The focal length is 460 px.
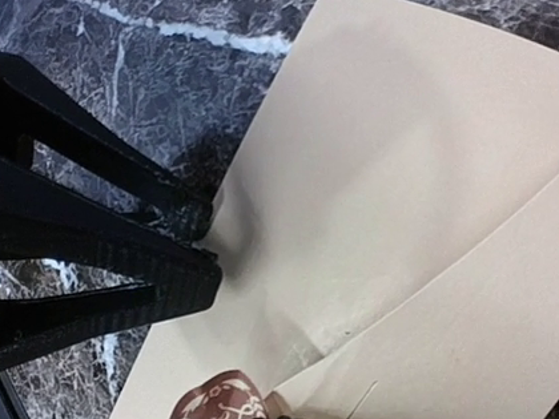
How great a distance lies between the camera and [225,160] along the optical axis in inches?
5.53

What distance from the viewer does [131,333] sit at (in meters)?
0.15

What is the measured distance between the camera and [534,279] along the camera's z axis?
88 millimetres

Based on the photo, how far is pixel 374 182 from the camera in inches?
4.41

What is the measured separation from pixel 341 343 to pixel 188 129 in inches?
3.39

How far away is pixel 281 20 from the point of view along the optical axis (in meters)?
0.14

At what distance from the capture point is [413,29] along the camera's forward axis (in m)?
0.11

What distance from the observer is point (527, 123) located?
0.09m

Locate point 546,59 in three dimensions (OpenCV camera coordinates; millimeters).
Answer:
(65, -36, 93)

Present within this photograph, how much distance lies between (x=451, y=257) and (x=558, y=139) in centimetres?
3.7

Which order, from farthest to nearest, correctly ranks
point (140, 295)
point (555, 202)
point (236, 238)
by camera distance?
point (236, 238)
point (140, 295)
point (555, 202)

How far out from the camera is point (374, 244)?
11.0cm

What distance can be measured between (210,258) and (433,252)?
0.177ft

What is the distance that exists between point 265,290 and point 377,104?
58 millimetres

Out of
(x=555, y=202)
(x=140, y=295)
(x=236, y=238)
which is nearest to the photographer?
(x=555, y=202)

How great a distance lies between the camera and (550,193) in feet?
0.29

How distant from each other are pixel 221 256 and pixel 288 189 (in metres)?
0.03

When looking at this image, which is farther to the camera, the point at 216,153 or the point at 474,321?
the point at 216,153

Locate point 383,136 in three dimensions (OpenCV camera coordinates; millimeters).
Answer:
(26, -18, 113)

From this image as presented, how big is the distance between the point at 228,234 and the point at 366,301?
47 mm

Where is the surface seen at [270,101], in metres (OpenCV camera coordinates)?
(-0.003, -0.032, 0.133)

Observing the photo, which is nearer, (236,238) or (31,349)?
(31,349)

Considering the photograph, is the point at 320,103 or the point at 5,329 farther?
the point at 320,103
